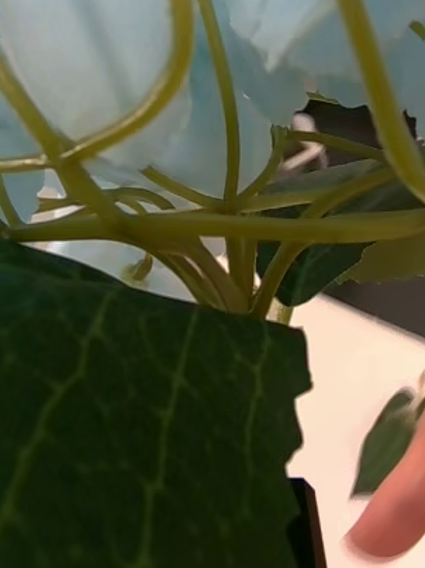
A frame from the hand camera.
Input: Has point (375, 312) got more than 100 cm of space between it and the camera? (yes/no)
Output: No
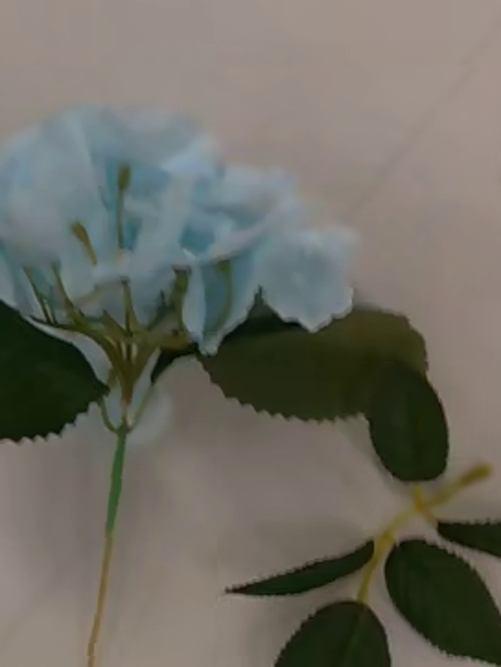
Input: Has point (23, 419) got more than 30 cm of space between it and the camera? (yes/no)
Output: No
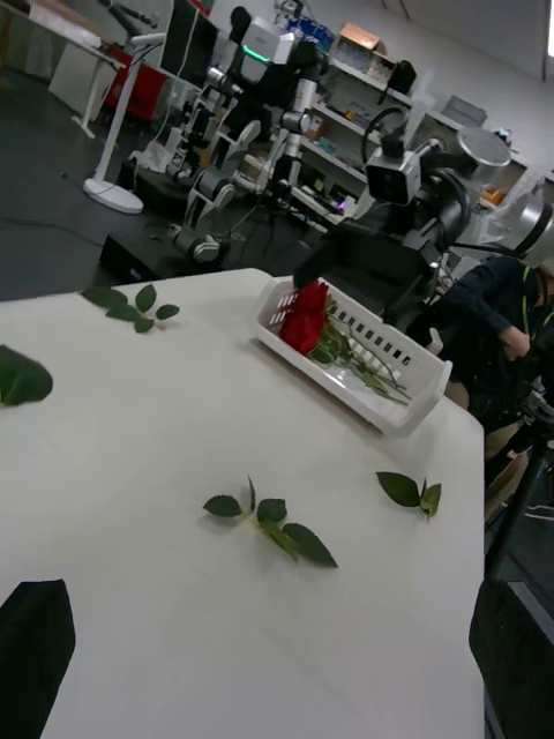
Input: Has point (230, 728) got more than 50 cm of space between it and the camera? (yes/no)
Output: No
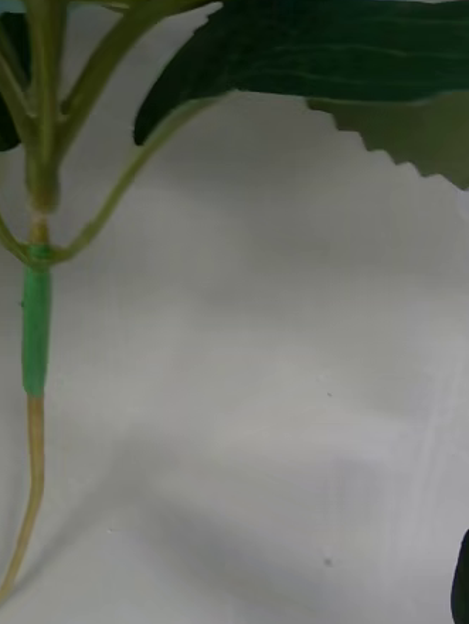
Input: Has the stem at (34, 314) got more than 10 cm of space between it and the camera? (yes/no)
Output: Yes
